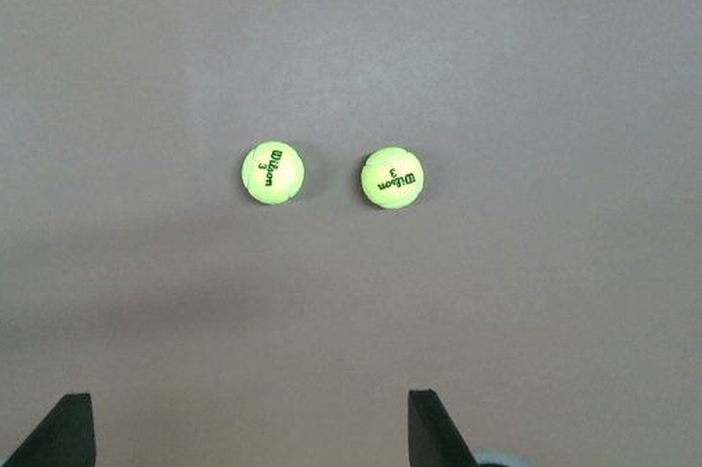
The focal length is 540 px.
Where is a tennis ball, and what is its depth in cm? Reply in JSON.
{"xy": [272, 173], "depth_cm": 56.8}
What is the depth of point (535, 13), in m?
0.609
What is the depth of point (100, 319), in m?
0.648
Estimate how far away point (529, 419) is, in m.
0.679
